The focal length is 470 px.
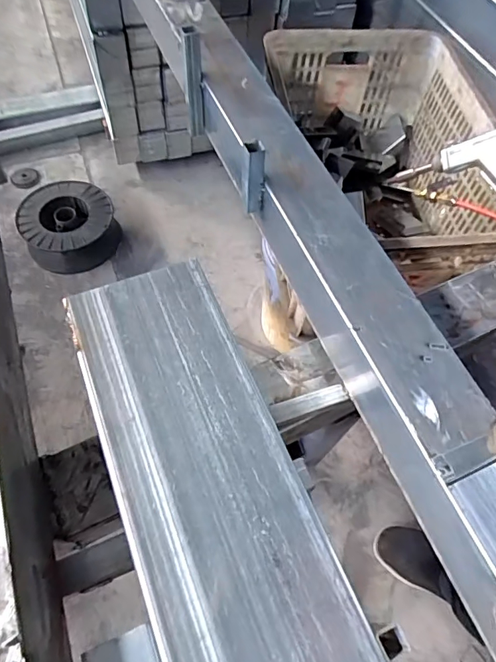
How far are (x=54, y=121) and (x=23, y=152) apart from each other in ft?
0.47

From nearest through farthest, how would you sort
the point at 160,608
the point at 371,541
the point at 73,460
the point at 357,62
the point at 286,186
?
1. the point at 160,608
2. the point at 73,460
3. the point at 286,186
4. the point at 357,62
5. the point at 371,541

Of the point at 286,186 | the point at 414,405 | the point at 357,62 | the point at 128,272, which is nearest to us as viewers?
the point at 414,405

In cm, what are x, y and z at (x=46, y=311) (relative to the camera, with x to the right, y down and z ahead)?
(-53.5, -5.2, 123.7)

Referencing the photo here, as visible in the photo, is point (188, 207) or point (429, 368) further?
point (188, 207)

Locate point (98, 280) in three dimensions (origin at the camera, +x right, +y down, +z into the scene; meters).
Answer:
(-0.426, -0.143, 1.330)

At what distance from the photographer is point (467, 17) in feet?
4.43

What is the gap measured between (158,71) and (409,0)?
724mm

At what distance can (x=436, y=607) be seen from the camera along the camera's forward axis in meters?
0.96

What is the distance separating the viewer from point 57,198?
1.30 m

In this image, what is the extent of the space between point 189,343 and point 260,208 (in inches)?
7.62

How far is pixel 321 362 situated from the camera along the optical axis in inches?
20.39

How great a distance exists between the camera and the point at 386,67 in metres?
0.94

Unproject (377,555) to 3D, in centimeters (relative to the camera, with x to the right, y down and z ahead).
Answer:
(28.2, 48.8, 101.4)

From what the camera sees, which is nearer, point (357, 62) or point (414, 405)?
point (414, 405)

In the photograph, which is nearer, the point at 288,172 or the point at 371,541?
the point at 288,172

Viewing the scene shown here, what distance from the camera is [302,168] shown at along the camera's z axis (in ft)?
1.75

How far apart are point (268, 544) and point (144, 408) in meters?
0.16

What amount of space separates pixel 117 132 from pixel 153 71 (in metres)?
0.22

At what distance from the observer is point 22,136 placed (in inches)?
56.67

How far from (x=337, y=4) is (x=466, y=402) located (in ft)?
4.22

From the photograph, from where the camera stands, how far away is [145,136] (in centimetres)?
140.1

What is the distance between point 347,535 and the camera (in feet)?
3.39
